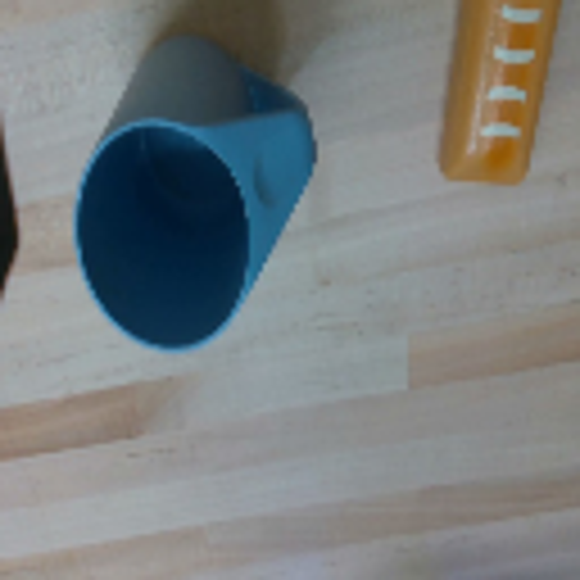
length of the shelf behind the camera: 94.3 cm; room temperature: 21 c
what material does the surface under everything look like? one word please wood
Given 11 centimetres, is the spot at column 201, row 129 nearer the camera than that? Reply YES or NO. NO
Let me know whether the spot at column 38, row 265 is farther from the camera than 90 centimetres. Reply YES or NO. NO
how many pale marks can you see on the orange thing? four
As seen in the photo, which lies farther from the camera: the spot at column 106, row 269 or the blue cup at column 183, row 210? the blue cup at column 183, row 210
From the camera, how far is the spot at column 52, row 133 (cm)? 35.0 centimetres
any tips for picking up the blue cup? grab it by the handle or rim
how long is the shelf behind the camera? 94.3 cm
